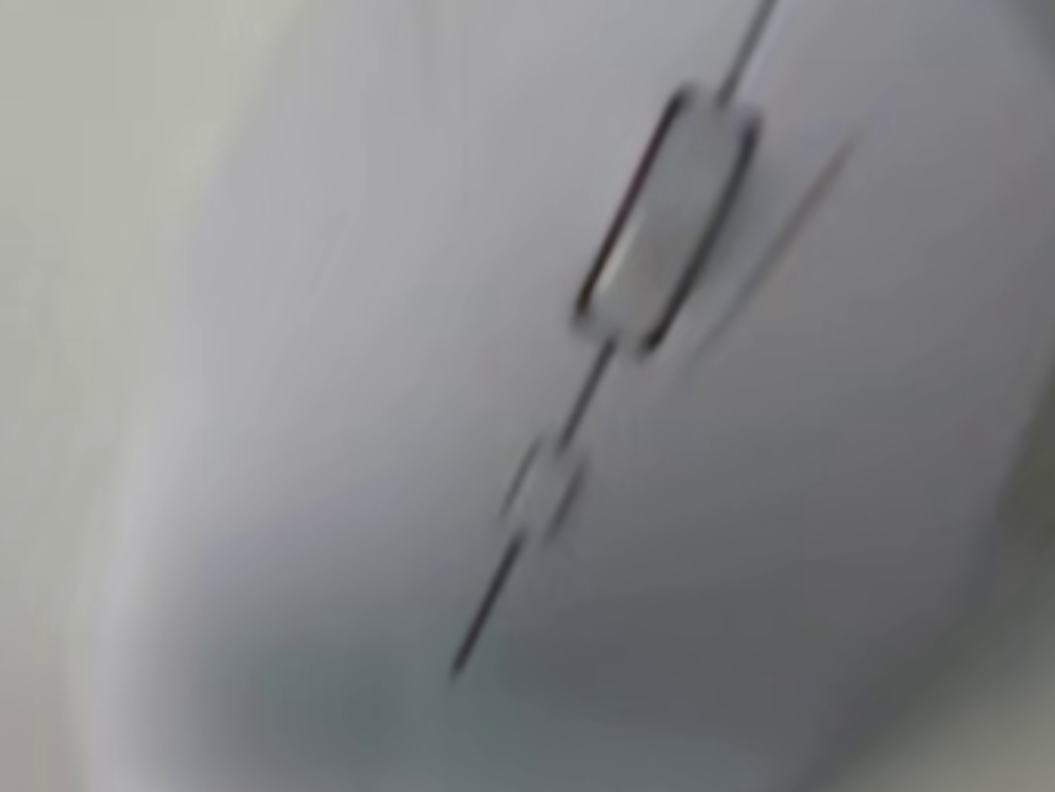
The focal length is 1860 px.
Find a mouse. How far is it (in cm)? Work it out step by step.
Location: (625, 290)
Opposite edges: (171, 299), (974, 578)
Apparent size = √((974 - 171)² + (578 - 299)²) = 850 px
Physical size ≈ 6.0 cm
Depth = focal length · physical size / apparent size = 1860 · 6.0 / 850 = 13.1 cm
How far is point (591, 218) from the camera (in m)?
0.125
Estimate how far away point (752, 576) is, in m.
0.130
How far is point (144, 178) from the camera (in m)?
0.155
